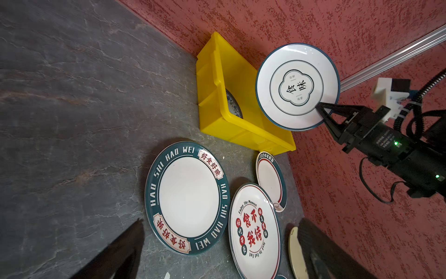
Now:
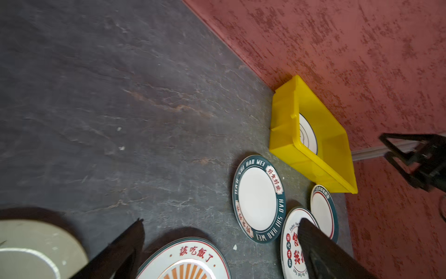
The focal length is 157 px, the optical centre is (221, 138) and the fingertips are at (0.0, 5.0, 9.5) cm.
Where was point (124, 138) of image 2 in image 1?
out of view
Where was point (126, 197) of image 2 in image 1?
out of view
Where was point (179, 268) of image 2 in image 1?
out of view
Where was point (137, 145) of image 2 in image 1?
out of view
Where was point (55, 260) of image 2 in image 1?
out of view
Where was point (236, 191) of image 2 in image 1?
[153, 202]
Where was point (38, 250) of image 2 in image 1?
out of view
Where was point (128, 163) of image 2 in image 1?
out of view
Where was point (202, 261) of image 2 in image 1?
out of view
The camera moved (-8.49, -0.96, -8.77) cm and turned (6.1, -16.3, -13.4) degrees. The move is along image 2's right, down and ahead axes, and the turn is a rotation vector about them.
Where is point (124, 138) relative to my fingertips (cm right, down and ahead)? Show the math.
In image 1: out of view, so can't triangulate
Estimated depth ≈ 24.6 cm
Right of the camera = (x - centre x) * depth / focal length = (124 - 221) * 24.6 / 157 = -15.2 cm
Down from the camera = (y - centre y) * depth / focal length = (138 - 138) * 24.6 / 157 = 0.0 cm
From the fingertips = (right, down, depth) - fingertips = (-15.2, 0.0, 24.6) - (0.0, 5.0, 9.5) = (-15.2, -5.0, 15.1) cm
If I closed now, would that point be between the fingertips? no
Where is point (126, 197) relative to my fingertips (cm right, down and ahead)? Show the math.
In image 1: out of view, so can't triangulate
Estimated depth ≈ 22.7 cm
Right of the camera ≈ -13.8 cm
Down from the camera ≈ 8.1 cm
From the fingertips = (right, down, depth) - fingertips = (-13.8, 8.1, 22.7) - (0.0, 5.0, 9.5) = (-13.8, 3.1, 13.2) cm
If I closed now, would that point be between the fingertips? no
